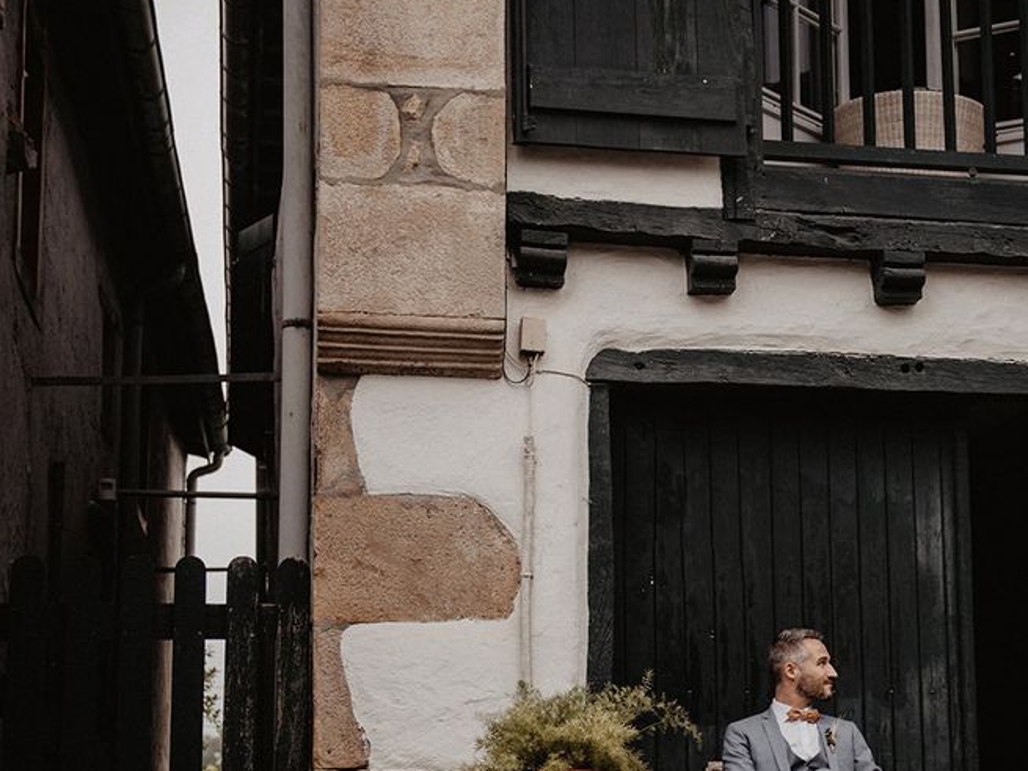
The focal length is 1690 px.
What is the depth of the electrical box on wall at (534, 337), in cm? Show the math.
Edges: (532, 317), (532, 357)
True size ≈ 14.5 cm
Size in pixels = 357 - 317 = 40 px
Depth = focal length * true size / size in pixels = 1690 * 14.5 / 40 = 612.6 cm
